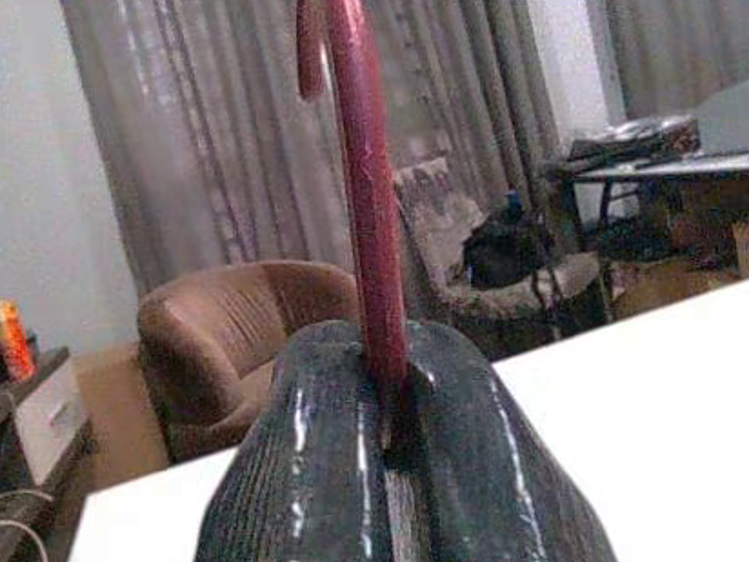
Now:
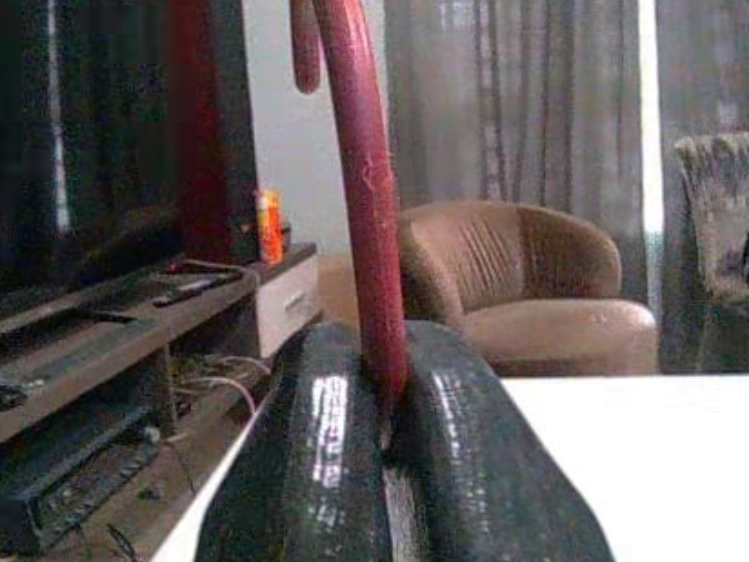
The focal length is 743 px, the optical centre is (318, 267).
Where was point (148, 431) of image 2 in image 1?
out of view
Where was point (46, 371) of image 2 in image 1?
out of view
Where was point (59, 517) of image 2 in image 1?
out of view
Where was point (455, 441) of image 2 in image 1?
on the gripper
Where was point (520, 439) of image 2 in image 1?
on the gripper
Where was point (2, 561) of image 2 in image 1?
out of view
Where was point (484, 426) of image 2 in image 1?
on the gripper
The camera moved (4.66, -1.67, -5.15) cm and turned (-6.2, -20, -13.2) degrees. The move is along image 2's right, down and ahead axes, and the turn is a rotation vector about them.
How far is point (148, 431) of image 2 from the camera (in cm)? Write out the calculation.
Match in image 1: out of view, so can't triangulate
Estimated depth ≈ 137.7 cm
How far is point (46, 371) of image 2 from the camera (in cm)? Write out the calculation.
Match in image 1: out of view, so can't triangulate
Estimated depth ≈ 123.8 cm
